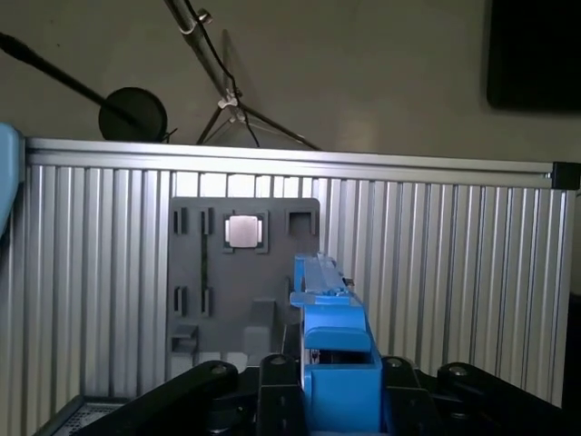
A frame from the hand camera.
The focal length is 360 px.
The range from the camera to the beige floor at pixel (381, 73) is one thousand three hundred thirty-five millimetres.
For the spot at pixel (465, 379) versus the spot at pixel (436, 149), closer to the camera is the spot at pixel (465, 379).
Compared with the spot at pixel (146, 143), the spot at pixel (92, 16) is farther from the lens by seven hundred seventy-six millimetres.
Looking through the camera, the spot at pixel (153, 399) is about ninety-two millimetres away.
